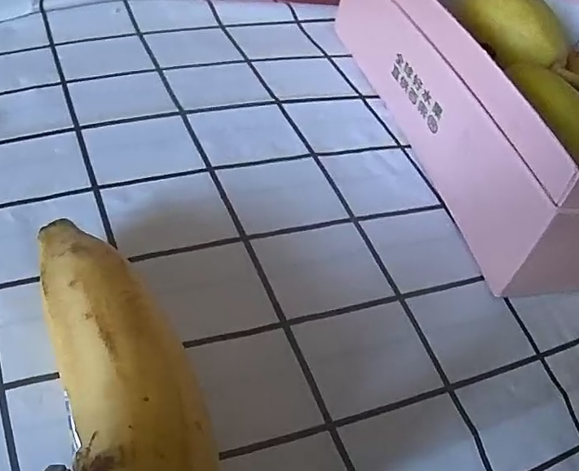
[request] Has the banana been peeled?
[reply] No, its skin is on.
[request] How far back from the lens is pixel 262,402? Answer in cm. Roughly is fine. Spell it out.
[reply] Eighteen centimetres.
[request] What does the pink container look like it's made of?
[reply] Cardboard
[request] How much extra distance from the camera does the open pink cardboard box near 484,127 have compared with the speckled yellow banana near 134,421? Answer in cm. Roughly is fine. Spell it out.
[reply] Ten centimetres.
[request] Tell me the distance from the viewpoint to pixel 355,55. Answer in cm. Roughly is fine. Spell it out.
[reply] Thirty-three centimetres.
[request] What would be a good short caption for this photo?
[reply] Fruit on a checked tablecloth
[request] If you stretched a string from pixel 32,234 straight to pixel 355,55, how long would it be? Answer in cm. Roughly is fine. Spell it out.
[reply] Twenty-one centimetres.
